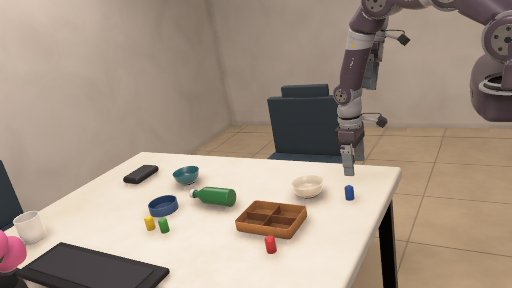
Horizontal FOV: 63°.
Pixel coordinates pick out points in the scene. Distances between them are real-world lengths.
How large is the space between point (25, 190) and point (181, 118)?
62.23 inches

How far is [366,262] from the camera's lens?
214.0 centimetres

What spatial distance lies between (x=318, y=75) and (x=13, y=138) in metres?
2.58

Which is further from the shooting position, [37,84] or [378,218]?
[37,84]

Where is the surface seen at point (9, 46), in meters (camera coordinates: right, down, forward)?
(-1.510, -0.597, 2.564)

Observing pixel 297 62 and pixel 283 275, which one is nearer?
pixel 283 275

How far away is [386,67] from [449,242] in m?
1.87

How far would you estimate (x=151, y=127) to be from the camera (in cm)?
361.7

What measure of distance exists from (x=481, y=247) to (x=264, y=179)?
4.234ft

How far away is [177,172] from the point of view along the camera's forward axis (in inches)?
64.86

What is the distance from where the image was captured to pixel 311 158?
7.493 feet

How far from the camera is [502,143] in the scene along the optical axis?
3.12 m

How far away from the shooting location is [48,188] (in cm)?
281.5

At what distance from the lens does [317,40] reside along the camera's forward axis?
383.1 cm

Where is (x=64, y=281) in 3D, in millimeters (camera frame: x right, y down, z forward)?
(-514, 369, 1123)

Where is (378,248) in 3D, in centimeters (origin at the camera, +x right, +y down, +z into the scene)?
(65.2, 55.6, 222.8)

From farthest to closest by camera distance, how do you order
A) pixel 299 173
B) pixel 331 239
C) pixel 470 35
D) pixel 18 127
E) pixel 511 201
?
1. pixel 470 35
2. pixel 18 127
3. pixel 511 201
4. pixel 299 173
5. pixel 331 239

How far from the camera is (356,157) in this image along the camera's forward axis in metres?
1.29

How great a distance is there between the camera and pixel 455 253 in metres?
2.09

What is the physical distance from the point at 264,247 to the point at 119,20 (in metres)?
2.71

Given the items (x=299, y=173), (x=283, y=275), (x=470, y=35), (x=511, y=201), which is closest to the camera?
(x=283, y=275)

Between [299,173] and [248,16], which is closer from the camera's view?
[299,173]

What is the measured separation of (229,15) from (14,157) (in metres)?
2.42
